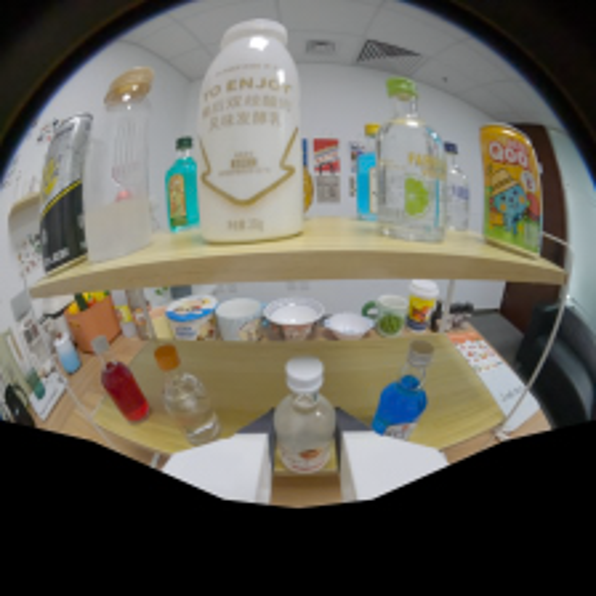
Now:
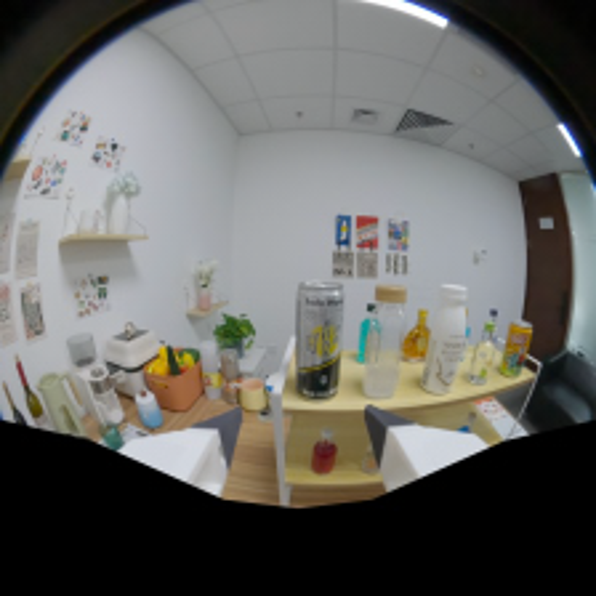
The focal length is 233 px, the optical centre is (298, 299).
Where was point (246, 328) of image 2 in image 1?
hidden
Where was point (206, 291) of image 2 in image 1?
hidden
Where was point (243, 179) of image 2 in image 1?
[192, 118]
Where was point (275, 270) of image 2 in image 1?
hidden
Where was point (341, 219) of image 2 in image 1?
hidden
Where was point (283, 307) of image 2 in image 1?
hidden
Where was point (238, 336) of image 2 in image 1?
hidden
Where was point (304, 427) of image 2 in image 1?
hidden
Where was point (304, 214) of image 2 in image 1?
hidden
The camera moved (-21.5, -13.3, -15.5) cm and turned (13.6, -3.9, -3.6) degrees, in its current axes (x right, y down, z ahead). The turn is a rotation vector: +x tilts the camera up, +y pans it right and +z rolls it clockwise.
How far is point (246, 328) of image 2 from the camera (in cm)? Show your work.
Same point in image 1: hidden, so can't triangulate
Depth by eye ~ 149.6 cm
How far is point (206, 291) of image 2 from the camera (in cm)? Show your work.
Same point in image 1: hidden, so can't triangulate
Depth by eye ~ 140.6 cm
